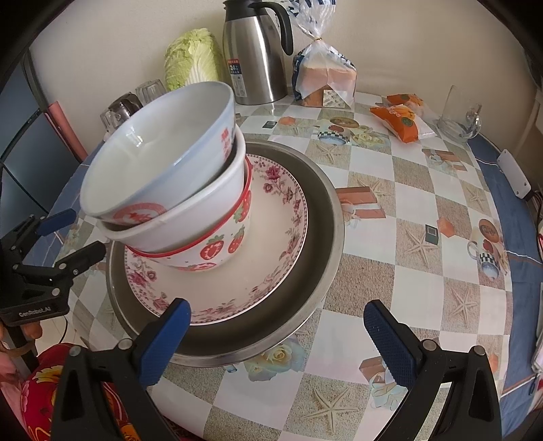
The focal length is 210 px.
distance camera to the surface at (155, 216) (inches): 3.4
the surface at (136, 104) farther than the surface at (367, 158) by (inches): 4.5
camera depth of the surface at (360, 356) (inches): 6.0
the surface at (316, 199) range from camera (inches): 6.7
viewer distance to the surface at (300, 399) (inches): 5.5
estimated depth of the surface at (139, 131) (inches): 4.8
